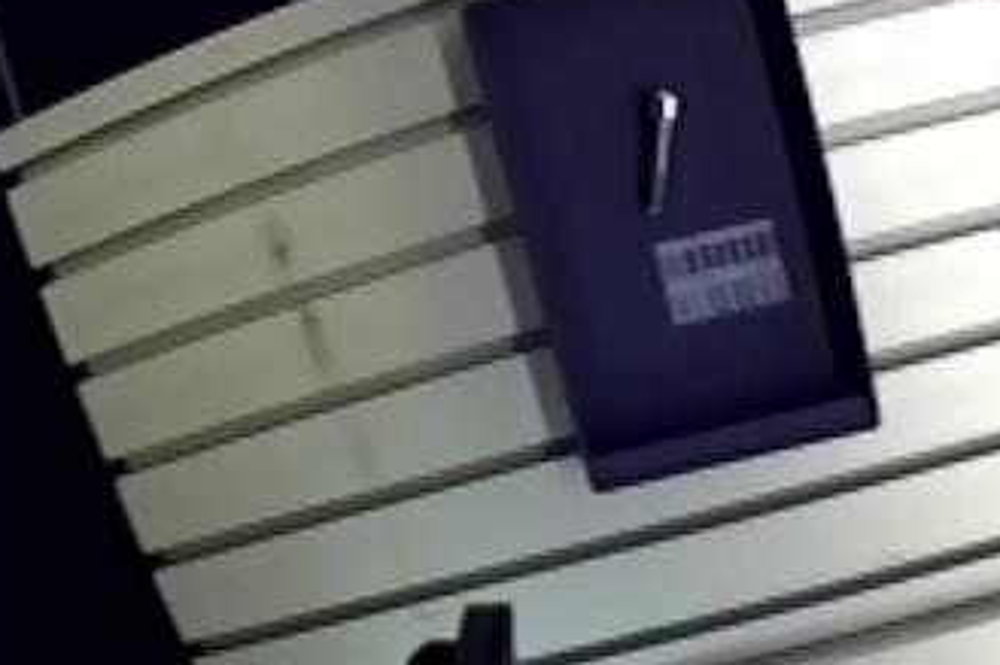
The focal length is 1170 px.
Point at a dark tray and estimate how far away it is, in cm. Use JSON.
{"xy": [697, 302], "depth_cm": 48.7}
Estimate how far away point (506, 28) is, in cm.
45.5
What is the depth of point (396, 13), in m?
0.462
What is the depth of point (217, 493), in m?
0.534
